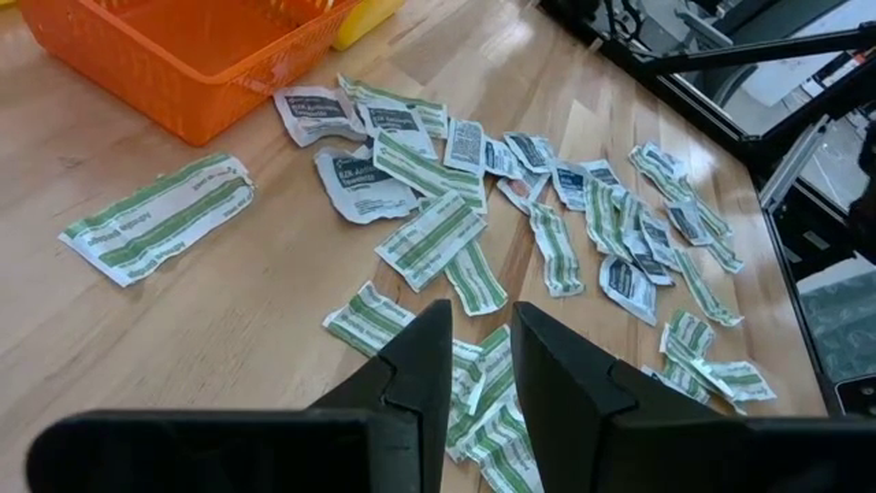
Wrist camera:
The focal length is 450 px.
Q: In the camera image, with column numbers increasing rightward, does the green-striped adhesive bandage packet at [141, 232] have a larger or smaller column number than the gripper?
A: smaller
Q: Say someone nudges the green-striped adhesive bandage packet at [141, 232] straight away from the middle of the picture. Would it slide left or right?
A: left
